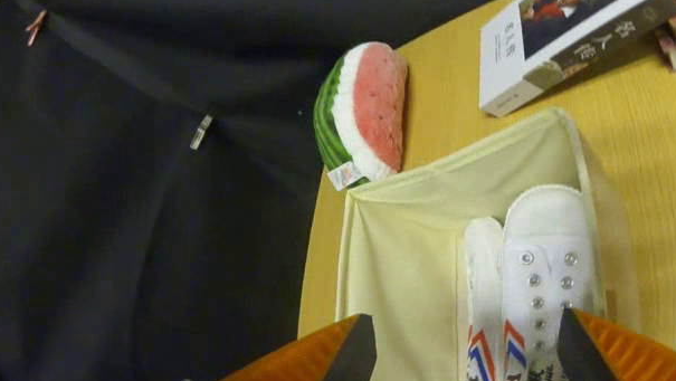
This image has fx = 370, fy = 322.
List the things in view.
A plush watermelon slice, a book, a cream fabric bin, white sneakers, a wooden table, a black cloth with clips, and orange and dark gripper fingers.
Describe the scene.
A cream fabric bin holding a pair of white sneakers sits on a light wooden table, with a plush watermelon slice and a thick book nearby. A black cloth with clips on it hangs to the left. Two orange and dark gripper fingers reach in from the bottom edge.
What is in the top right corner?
A thick book.
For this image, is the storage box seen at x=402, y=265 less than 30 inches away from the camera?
yes
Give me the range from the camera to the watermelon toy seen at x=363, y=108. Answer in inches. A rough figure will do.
21
